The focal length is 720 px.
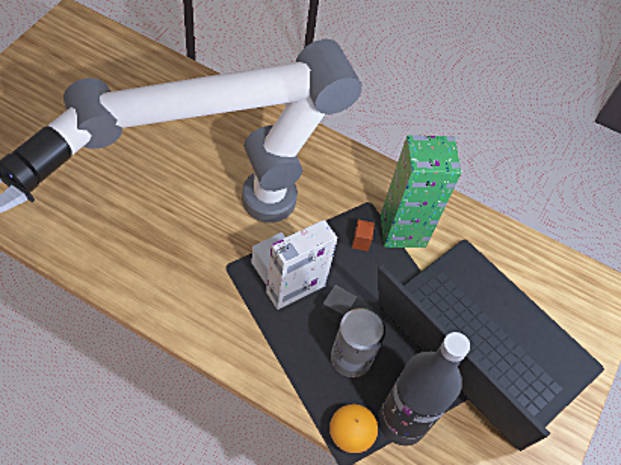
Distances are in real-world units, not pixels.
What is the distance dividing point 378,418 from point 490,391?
19.1 centimetres

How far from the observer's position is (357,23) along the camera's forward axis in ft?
8.330

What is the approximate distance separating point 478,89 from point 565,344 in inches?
55.55

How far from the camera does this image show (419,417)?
0.964m

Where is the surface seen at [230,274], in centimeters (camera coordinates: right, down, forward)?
(-13.5, 7.0, 120.3)

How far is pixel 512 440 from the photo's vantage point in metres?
1.073

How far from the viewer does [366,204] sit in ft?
4.280

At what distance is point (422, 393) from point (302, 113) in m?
0.443

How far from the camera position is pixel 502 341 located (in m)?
1.174

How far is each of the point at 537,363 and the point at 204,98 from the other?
665mm

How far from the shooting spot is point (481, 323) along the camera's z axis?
3.897 ft

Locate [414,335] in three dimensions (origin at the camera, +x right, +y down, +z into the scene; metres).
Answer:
(0.162, 0.162, 1.129)

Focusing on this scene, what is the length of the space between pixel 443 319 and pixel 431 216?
0.554 feet

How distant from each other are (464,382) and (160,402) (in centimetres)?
93.5

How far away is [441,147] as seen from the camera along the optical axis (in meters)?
1.103

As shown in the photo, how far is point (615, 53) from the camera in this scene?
8.455ft

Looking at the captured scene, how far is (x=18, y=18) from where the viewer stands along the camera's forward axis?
240.0cm

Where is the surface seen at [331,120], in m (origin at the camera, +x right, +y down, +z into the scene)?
(0.067, -0.357, 2.296)
